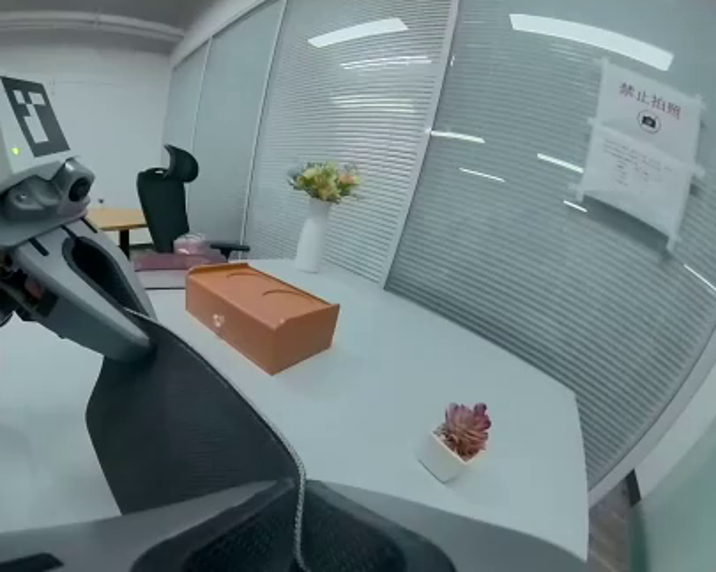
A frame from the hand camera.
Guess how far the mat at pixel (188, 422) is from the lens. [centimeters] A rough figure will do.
12 centimeters
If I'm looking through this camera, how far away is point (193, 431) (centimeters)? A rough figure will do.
11 centimeters
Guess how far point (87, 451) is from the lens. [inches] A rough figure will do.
5 inches
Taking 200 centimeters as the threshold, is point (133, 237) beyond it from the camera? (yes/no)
yes
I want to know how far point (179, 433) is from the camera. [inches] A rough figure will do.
4 inches
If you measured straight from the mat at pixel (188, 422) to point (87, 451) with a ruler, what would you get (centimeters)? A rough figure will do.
16 centimeters
